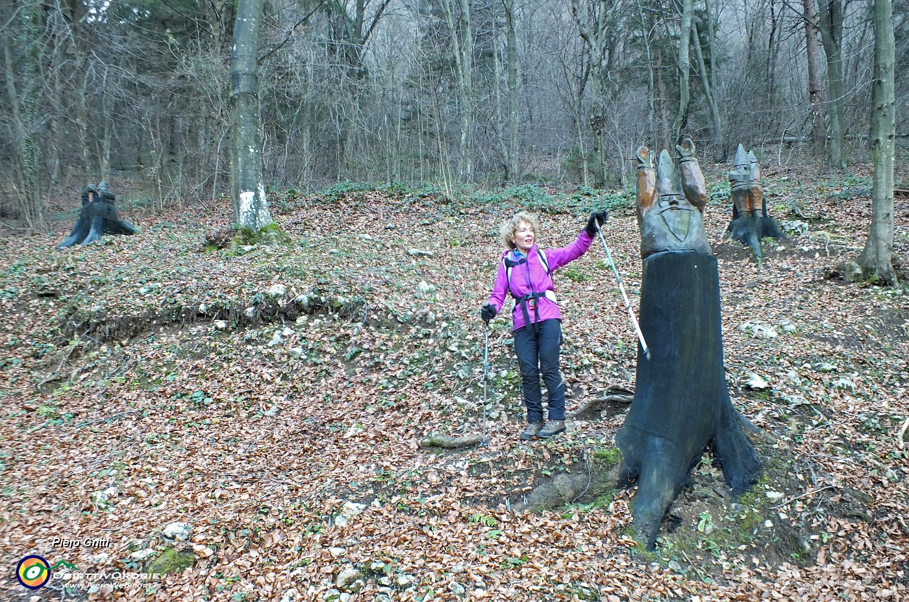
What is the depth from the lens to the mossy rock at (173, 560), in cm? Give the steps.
Edges: (147, 567), (194, 562)
Actual size parallel to the image plane ≈ 31.4 cm
Size in pixels = sqrt((194 - 147)^2 + (567 - 562)^2) = 47 px
Focal length ≈ 550 px
Depth = focal length * actual size / size in pixels = 550 * 31.4 / 47 = 367.4 cm
